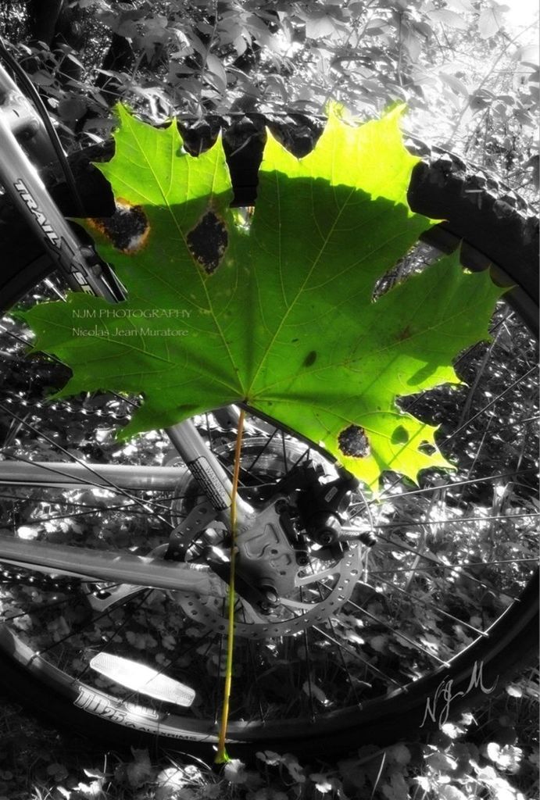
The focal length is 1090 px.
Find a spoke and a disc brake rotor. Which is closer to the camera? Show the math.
Spoke: at (341, 652), depth ~ 94.2 cm
Disc brake rotor: at (310, 579), depth ~ 78.7 cm
Depths: 78.7 < 94.2
Closer: disc brake rotor
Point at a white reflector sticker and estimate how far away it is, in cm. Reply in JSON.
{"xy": [142, 679], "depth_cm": 86.0}
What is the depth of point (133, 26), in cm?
105.3
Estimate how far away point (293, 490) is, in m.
0.769
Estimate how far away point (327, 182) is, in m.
0.608
